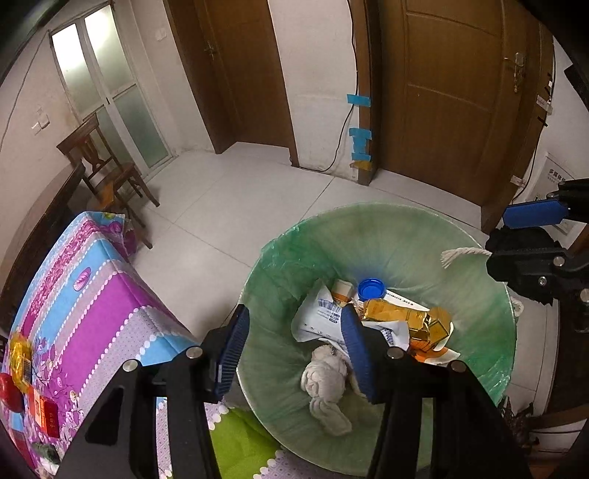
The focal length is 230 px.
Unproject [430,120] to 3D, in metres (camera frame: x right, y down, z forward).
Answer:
(0.726, -0.696, 0.899)

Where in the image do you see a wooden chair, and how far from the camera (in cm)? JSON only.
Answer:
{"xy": [107, 177], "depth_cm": 129.9}

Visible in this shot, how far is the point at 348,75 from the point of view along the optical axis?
802 mm

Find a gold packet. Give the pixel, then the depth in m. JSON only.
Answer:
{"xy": [402, 316], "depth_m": 0.212}

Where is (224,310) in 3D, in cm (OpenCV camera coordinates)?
(-31.2, 26.4, 95.5)

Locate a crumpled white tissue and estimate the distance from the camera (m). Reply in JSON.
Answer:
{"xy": [324, 384], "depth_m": 0.189}

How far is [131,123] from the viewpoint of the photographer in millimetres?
1487

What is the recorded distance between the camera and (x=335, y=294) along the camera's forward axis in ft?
0.963

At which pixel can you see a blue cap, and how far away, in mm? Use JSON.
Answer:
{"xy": [371, 289], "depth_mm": 297}

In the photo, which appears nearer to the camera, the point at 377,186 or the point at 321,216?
the point at 321,216

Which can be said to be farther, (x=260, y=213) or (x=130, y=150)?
(x=130, y=150)

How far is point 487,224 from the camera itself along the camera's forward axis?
0.942 metres

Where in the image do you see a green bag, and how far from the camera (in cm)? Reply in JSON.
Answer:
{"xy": [401, 235], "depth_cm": 22.6}

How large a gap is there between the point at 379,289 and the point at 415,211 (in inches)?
5.17

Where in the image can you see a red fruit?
(9, 392)

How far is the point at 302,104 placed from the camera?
41.74 inches

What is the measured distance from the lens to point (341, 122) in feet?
3.401

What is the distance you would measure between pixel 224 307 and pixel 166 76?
1.963m

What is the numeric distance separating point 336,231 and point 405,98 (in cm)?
115.5

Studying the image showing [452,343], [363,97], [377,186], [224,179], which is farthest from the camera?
[224,179]

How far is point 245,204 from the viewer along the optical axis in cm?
133.1

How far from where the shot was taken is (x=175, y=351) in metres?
0.155

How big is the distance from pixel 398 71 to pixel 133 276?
4.295 ft
